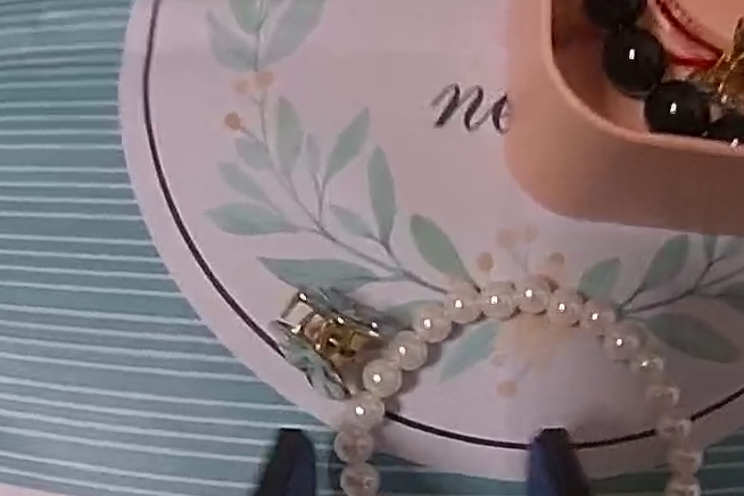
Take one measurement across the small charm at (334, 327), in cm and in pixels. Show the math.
Physical size ≈ 1.8 cm
Opposite edges: (306, 375), (350, 301)
Apparent size = √((350 − 306)² + (375 − 301)²) = 86 px
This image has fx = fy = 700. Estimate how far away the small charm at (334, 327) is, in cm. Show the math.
Depth = focal length × physical size ÷ apparent size = 700 × 1.8 ÷ 86 = 14.7 cm
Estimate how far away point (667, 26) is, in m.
0.162
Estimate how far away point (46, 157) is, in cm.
15.1
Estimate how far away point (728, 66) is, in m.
0.147
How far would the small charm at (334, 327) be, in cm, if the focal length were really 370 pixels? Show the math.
Depth = focal length × physical size ÷ apparent size = 370 × 1.8 ÷ 86 = 7.7 cm
